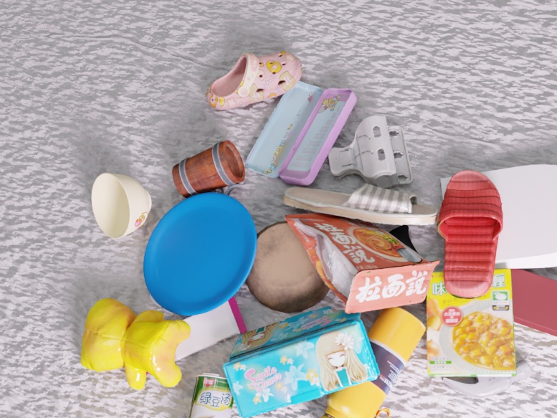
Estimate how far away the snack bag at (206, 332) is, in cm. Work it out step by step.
Edges: (175, 353), (244, 322)
Real size ≈ 12.9 cm
Size in the image = sqrt((244 - 175)^2 + (353 - 322)^2) = 76 px
Focal length ≈ 660 px
Depth = focal length * real size / size in the image = 660 * 12.9 / 76 = 112.0 cm
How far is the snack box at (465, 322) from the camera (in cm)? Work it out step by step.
Edges: (495, 269), (495, 376)
Real size ≈ 16.8 cm
Size in the image = 376 - 269 = 107 px
Depth = focal length * real size / size in the image = 660 * 16.8 / 107 = 103.6 cm
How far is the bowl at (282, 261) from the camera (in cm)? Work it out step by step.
Edges: (261, 230), (307, 309)
Real size ≈ 15.6 cm
Size in the image = sqrt((307 - 261)^2 + (309 - 230)^2) = 91 px
Depth = focal length * real size / size in the image = 660 * 15.6 / 91 = 113.1 cm
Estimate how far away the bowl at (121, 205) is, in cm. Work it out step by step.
Edges: (117, 173), (117, 238)
Real size ≈ 11.8 cm
Size in the image = 238 - 173 = 65 px
Depth = focal length * real size / size in the image = 660 * 11.8 / 65 = 119.8 cm
